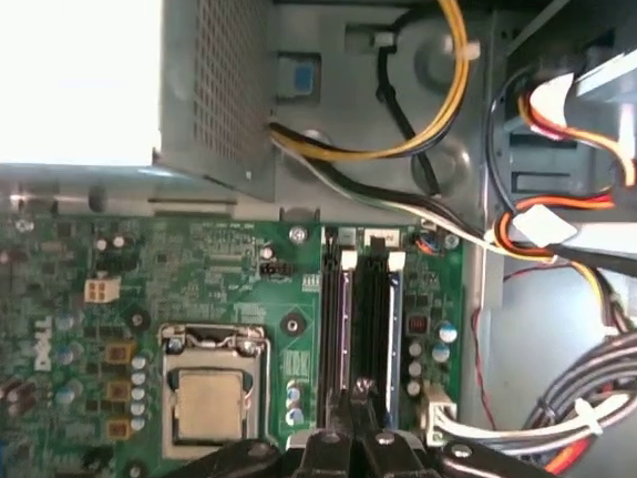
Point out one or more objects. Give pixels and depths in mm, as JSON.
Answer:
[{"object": "processor", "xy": [209, 404], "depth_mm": 209}, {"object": "green board", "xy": [224, 264], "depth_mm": 212}]

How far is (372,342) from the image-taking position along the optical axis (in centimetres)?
20.2

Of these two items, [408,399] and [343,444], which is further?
[408,399]

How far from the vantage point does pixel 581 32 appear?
0.15 m

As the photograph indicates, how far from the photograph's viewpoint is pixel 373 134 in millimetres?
220

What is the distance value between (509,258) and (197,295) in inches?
6.14

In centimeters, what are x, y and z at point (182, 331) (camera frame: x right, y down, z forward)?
(-6.5, 4.4, 21.1)

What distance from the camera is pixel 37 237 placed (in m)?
0.21

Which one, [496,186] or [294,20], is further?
[294,20]

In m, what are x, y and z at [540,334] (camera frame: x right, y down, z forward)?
(0.116, 0.050, 0.227)

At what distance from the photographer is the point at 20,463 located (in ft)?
0.71

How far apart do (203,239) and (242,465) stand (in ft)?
0.42

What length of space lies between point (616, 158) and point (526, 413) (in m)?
0.15

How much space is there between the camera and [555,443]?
158mm

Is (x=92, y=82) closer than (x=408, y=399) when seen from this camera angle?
Yes

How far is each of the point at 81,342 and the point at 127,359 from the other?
0.092 feet

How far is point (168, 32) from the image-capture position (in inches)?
2.80

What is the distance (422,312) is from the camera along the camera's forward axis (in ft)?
0.69
